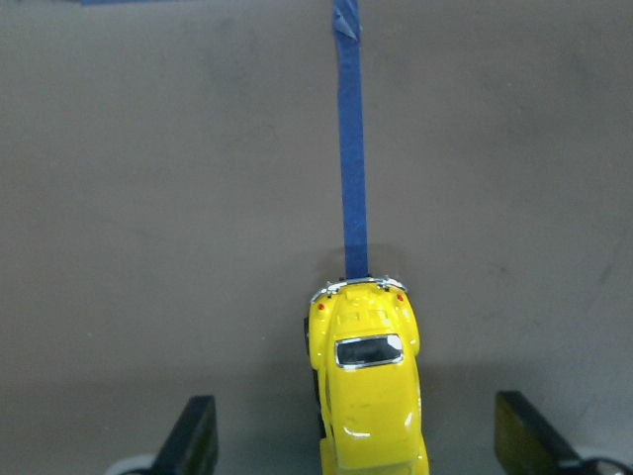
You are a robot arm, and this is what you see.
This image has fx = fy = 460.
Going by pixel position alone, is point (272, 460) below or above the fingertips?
Point (272, 460) appears below the fingertips in the photo.
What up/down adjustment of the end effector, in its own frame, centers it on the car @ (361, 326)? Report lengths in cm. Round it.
I'd say 2 centimetres up.
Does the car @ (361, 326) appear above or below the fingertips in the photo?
The car @ (361, 326) appears above the fingertips in the photo.
